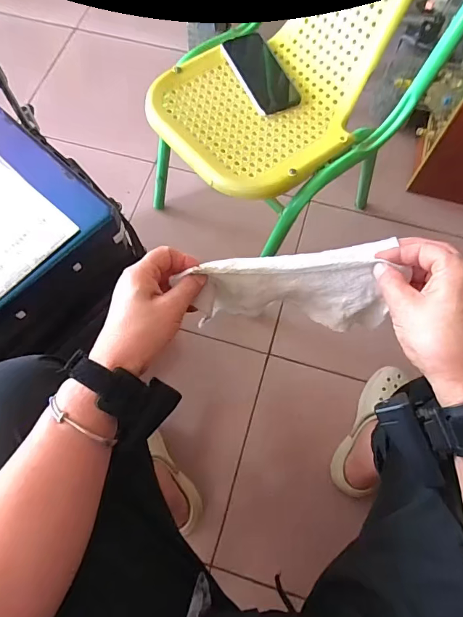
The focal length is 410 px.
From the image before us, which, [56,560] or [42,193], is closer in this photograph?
[56,560]

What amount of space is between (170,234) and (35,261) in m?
0.567

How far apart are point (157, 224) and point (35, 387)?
2.379ft

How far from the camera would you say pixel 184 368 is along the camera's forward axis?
1.122m

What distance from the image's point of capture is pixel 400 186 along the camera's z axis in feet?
3.297

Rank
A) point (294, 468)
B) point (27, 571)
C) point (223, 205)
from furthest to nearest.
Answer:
point (223, 205), point (294, 468), point (27, 571)

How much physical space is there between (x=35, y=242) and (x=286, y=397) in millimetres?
655

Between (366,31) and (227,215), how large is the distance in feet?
1.773

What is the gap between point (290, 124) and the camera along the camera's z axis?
2.147ft

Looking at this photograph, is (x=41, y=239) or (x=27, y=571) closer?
(x=27, y=571)

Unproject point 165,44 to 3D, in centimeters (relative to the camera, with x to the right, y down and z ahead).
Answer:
(-21.7, -86.2, 132.5)

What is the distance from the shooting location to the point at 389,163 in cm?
105.4

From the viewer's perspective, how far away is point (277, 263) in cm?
38.5

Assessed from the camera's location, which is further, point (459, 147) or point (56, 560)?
point (459, 147)

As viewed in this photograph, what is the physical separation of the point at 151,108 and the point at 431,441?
606 millimetres

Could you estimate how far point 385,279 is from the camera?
0.354 metres

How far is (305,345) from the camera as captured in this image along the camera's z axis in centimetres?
87.4

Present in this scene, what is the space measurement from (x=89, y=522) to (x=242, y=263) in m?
0.253

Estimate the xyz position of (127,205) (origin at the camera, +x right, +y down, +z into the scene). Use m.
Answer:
(-0.250, -0.247, 0.973)

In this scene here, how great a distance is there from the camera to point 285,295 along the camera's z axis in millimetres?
404

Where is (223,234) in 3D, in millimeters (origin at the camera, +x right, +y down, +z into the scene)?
(-21, -201, 1104)

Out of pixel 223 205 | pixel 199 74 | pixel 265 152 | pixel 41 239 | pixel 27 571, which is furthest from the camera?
pixel 223 205

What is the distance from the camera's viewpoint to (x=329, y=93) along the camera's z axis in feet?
2.217
